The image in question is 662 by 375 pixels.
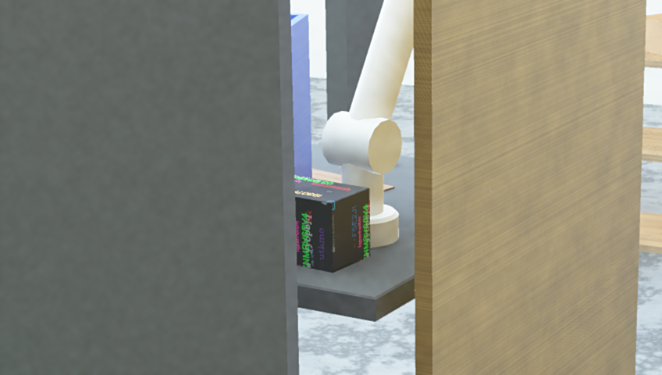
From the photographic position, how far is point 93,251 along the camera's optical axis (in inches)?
67.04

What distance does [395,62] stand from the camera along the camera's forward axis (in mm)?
1913

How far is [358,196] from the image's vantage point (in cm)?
185.8

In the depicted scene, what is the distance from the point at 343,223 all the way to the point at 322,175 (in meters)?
0.391

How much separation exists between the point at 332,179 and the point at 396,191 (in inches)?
3.79

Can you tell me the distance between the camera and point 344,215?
1841 mm

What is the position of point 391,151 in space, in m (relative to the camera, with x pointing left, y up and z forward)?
(-0.067, 0.040, 1.912)

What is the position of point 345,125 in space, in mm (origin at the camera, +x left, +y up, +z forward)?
(-16, 69, 1906)

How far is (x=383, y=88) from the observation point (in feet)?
6.261

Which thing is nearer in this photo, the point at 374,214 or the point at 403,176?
the point at 374,214

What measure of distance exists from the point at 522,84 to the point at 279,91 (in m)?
0.385

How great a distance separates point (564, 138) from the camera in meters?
1.944

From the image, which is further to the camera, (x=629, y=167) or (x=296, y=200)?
(x=629, y=167)

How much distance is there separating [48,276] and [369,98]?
41.4cm

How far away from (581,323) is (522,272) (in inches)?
7.92

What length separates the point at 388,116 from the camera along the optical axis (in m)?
1.914

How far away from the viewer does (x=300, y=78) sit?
2.096 metres

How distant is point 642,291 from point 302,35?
186.3 cm

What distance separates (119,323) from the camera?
1.707 m

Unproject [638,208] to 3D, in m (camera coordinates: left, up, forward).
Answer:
(-0.389, -0.027, 2.171)
